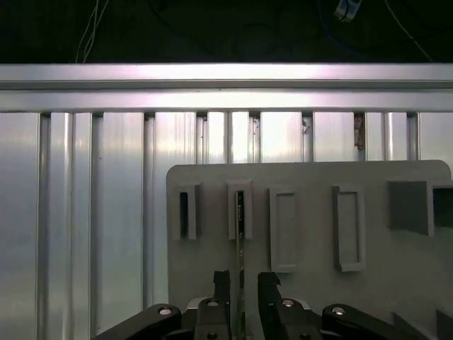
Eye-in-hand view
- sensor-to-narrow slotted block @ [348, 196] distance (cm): 19.4
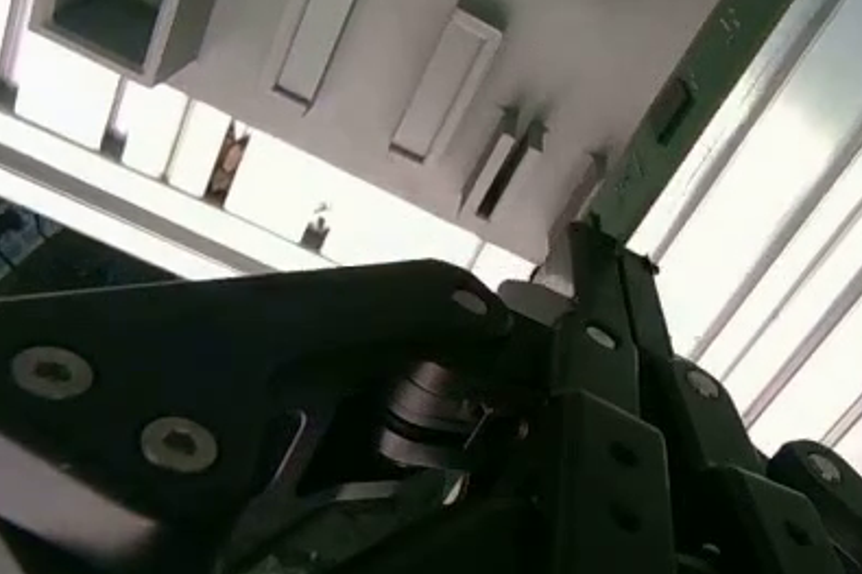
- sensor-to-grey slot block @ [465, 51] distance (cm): 28.3
